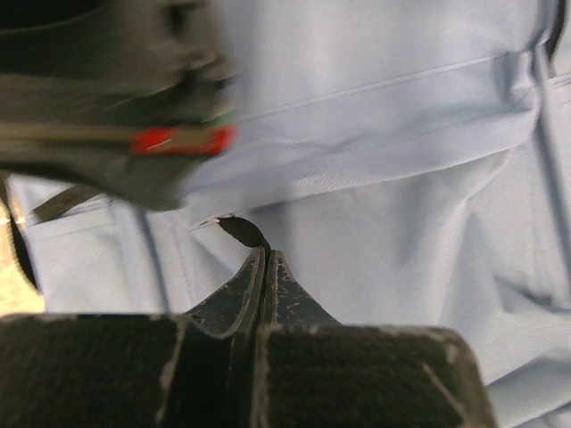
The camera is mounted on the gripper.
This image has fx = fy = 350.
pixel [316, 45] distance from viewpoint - 184 millimeters
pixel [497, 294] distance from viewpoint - 214 millimeters
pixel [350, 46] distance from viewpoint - 185 millimeters
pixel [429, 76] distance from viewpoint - 192 millimeters
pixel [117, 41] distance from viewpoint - 61 millimeters
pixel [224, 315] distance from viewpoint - 80 millimeters
